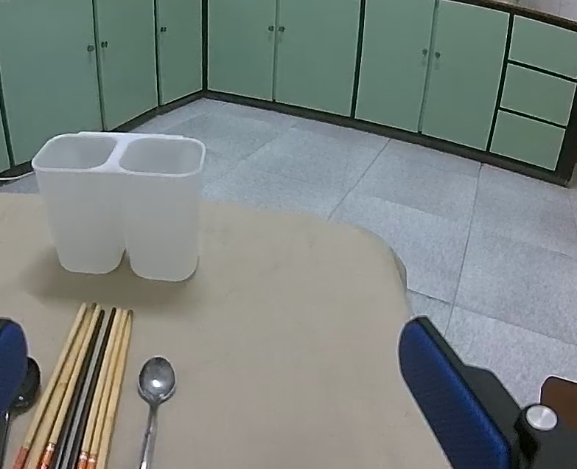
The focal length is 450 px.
- nearer the camera? the spot at column 491, row 360 or the spot at column 247, row 372
Answer in a sentence.
- Weighing the spot at column 491, row 360 against the spot at column 247, row 372 for camera distance, the nearer is the spot at column 247, row 372.
- the camera and the spot at column 157, row 146 more than 0.2 metres apart? Answer yes or no.
- yes
- distance camera the spot at column 200, row 46
Answer in m. Answer in a sentence.
- Looking through the camera, the spot at column 200, row 46 is about 2.40 metres away.
- From this vantage point, how far off is the spot at column 211, row 66? Answer in m. Answer in a sentence.
- From the lens, the spot at column 211, row 66 is about 2.50 metres away.
